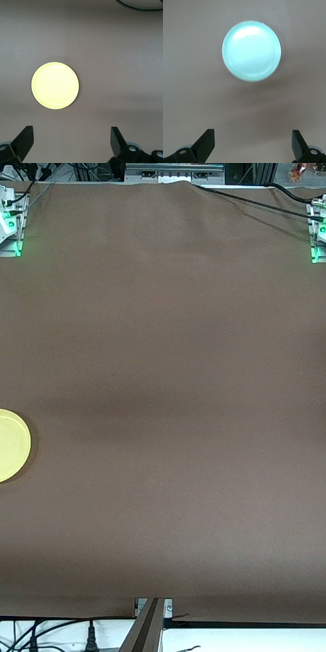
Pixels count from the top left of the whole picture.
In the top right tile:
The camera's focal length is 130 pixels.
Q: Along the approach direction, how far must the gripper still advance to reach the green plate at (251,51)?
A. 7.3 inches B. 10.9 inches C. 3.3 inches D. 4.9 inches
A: B
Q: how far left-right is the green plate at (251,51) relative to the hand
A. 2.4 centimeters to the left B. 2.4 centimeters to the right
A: A
